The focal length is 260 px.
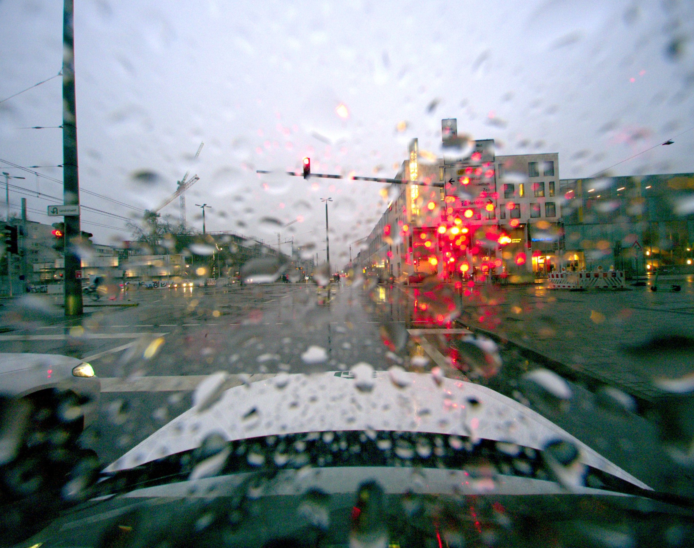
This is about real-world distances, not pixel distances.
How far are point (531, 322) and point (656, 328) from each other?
2.25 m

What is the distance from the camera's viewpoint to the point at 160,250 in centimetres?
7799

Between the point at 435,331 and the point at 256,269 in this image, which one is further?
the point at 256,269

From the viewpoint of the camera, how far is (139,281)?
6659cm

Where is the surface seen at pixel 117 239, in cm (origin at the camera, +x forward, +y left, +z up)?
(1099, 994, 139)

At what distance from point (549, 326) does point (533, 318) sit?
1.20m

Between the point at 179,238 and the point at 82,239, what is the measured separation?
259ft

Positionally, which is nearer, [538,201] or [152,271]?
[538,201]

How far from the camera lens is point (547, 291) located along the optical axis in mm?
15882

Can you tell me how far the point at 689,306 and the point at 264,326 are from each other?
1290 cm

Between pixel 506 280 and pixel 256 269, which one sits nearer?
pixel 506 280

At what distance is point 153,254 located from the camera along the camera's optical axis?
7982cm

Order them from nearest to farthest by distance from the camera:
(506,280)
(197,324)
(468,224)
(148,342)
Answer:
(148,342)
(197,324)
(506,280)
(468,224)

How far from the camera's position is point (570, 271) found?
1535 centimetres

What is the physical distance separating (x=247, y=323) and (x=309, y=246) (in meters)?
32.1

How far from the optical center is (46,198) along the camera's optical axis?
9763 mm

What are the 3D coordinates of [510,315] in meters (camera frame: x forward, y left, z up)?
(8.27, -5.06, -1.35)

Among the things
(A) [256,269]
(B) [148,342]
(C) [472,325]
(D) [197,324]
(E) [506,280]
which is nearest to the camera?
(B) [148,342]

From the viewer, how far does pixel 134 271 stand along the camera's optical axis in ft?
219

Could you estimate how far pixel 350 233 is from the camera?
56463 millimetres

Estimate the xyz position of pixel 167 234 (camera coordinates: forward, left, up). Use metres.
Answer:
(74.81, 53.04, 10.69)

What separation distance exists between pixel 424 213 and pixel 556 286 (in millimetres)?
12108

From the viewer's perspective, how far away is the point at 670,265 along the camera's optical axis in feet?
129
